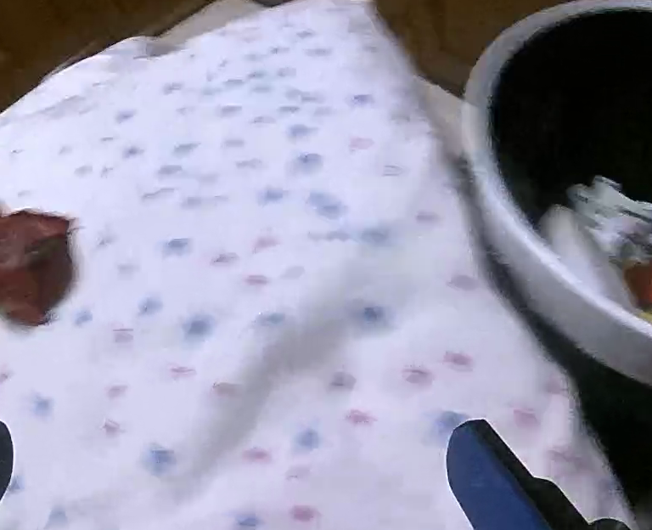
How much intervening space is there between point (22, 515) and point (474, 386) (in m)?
0.201

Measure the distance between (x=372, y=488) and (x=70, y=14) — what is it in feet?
5.110

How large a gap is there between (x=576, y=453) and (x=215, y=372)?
0.457ft

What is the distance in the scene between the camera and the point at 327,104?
0.277m

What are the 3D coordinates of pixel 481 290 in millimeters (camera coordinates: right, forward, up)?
(59, 192, -9)

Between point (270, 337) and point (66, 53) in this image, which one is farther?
point (66, 53)

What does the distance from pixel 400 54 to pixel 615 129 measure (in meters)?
0.143

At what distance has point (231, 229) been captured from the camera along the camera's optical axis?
0.249 metres

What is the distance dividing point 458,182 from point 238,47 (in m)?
0.202

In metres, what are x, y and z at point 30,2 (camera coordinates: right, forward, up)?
(-0.803, 1.177, 0.762)

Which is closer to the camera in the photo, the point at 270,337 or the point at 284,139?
the point at 270,337

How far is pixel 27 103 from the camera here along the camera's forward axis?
54.5 centimetres

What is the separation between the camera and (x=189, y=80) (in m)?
0.341

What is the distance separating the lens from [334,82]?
11.24 inches

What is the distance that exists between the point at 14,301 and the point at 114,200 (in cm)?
8.4

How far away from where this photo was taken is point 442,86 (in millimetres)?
960

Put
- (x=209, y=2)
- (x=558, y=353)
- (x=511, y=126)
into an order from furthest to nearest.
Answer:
(x=209, y=2) → (x=511, y=126) → (x=558, y=353)

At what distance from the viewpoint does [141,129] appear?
12.73 inches

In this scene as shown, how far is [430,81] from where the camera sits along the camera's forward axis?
38.67 inches

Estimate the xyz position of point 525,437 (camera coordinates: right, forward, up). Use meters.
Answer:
(0.067, 0.157, -0.055)

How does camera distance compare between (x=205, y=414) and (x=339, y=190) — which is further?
(x=339, y=190)

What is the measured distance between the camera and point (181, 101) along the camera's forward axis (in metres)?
0.327

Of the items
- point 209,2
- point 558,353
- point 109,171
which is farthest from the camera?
point 209,2
